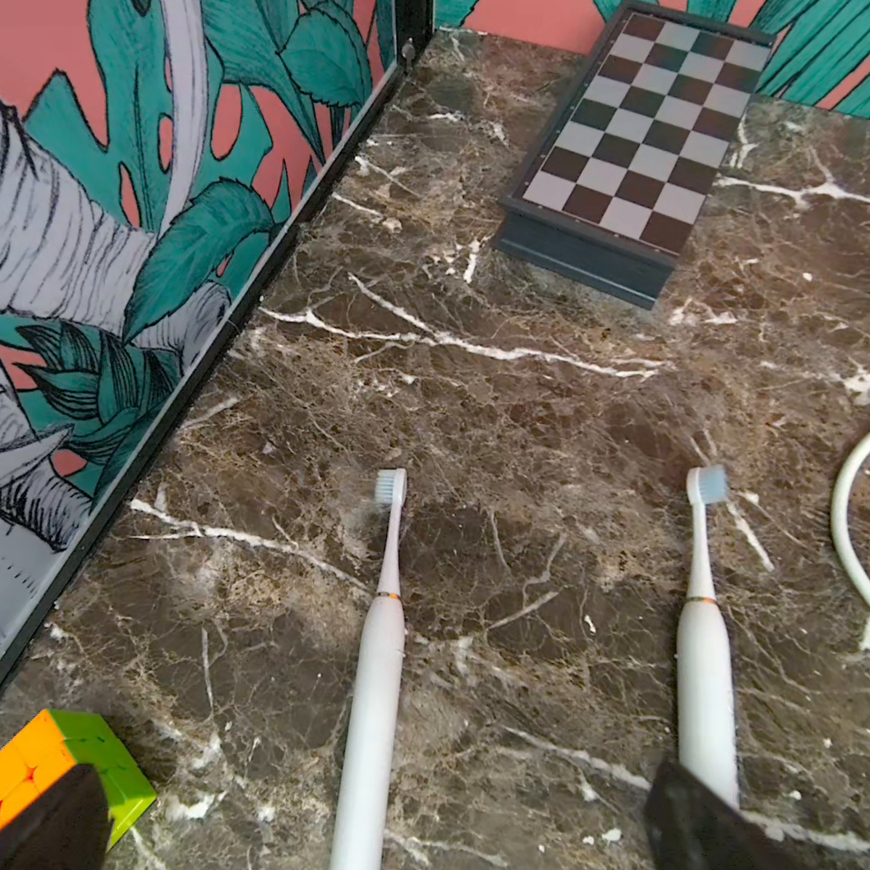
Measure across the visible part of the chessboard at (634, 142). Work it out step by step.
Actual size ~ 12.3 cm
Edge pixels: (560, 107), (714, 180)
Size in pixels = sqrt((714 - 560)**2 + (180 - 107)**2) = 170 px
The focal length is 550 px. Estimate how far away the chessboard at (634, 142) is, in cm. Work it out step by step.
Depth = focal length * actual size / size in pixels = 550 * 12.3 / 170 = 39.8 cm
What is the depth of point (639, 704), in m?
0.293
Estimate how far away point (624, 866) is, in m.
0.267
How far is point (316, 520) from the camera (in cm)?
34.9
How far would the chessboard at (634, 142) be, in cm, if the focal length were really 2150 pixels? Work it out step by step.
Depth = focal length * actual size / size in pixels = 2150 * 12.3 / 170 = 155.6 cm
